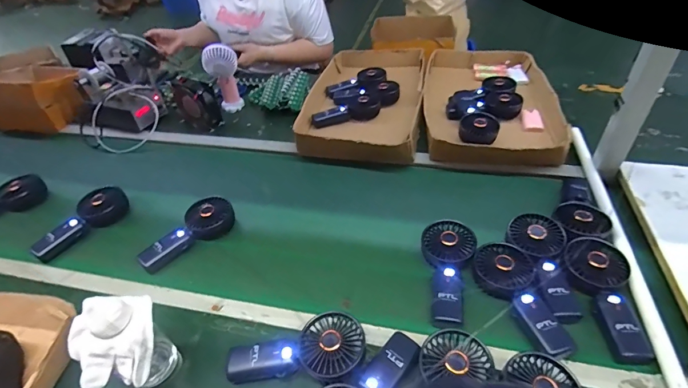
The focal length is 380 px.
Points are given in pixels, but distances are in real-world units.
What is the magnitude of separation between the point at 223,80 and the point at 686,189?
102.1 centimetres

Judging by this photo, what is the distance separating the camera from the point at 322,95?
3.434 ft

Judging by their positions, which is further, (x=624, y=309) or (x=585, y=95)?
(x=585, y=95)

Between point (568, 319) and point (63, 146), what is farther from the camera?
point (63, 146)

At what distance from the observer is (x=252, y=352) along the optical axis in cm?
48.9

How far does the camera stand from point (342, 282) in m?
0.628

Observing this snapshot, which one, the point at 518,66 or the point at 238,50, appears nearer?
the point at 518,66

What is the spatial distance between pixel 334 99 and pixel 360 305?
0.633 m

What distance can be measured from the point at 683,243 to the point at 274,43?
3.824 feet

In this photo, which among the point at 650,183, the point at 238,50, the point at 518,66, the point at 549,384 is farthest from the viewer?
the point at 238,50

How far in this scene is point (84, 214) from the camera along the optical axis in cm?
71.2

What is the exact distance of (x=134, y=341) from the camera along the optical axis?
16.80 inches

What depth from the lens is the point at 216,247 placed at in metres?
0.694

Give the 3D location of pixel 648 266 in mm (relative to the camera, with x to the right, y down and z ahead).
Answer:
(459, 109, 566)

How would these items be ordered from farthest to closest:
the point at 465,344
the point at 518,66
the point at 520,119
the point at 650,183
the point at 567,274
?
the point at 518,66
the point at 520,119
the point at 650,183
the point at 567,274
the point at 465,344

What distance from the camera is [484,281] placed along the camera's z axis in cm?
56.5

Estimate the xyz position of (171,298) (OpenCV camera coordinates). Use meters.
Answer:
(-0.276, 0.167, 0.600)

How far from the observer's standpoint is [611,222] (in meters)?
0.611

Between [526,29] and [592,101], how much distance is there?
1.744m

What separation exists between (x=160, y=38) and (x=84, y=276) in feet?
2.915

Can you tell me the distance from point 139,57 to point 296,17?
48.0cm

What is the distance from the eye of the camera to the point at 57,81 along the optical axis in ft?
3.186

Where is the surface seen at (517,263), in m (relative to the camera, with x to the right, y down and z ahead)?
(0.263, 0.105, 0.570)
